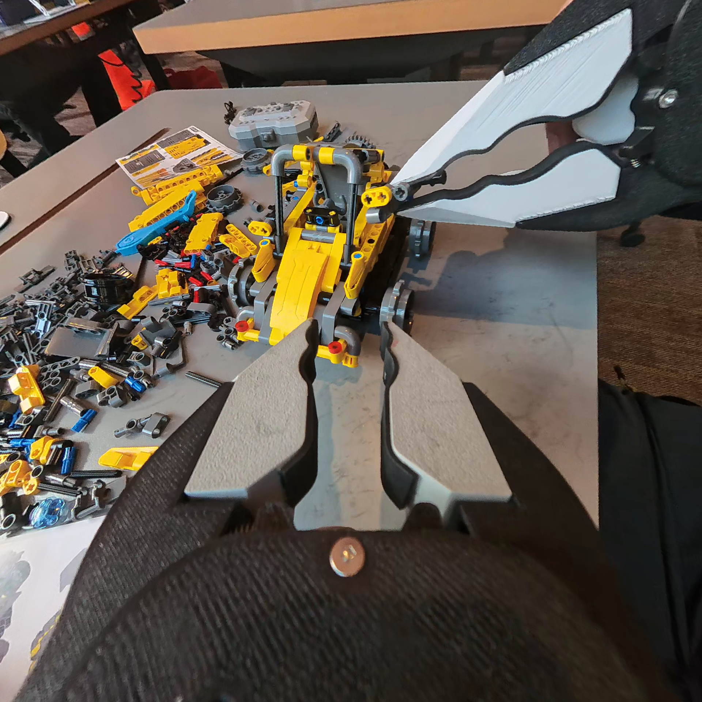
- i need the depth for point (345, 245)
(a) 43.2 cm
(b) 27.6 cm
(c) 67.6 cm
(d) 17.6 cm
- (d)
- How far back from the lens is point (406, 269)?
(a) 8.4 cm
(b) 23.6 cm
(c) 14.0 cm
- (b)
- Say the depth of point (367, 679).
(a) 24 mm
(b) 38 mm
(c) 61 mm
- (b)
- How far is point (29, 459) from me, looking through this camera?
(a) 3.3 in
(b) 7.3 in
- (b)
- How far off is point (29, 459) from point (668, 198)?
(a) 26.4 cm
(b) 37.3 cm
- (b)
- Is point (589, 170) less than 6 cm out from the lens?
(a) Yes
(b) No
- (b)
